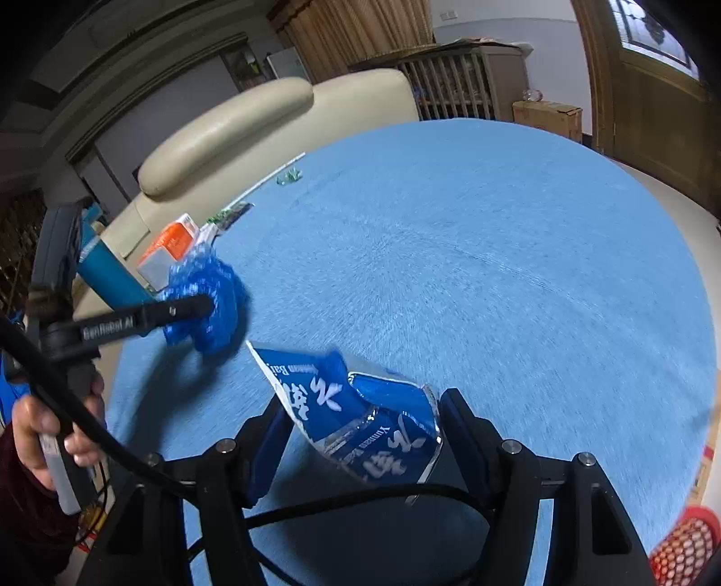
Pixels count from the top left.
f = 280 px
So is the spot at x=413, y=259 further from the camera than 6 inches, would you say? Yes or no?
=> yes
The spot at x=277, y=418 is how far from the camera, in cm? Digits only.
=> 9.3
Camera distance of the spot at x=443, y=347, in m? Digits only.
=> 0.164
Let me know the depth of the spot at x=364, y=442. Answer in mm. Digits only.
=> 95
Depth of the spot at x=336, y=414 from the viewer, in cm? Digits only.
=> 9.4
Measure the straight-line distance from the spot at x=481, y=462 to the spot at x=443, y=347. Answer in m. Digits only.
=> 0.098
